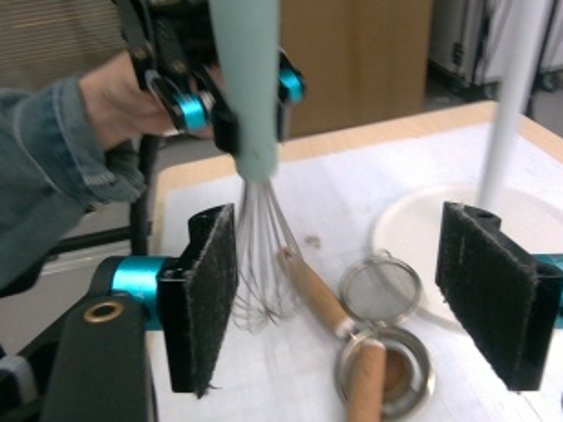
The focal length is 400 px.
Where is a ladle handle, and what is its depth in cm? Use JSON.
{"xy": [366, 391], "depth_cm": 27.0}
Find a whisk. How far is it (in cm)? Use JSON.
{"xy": [245, 79], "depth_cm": 16.5}
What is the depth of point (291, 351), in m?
0.330
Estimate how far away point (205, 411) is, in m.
0.299
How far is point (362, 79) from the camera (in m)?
1.924
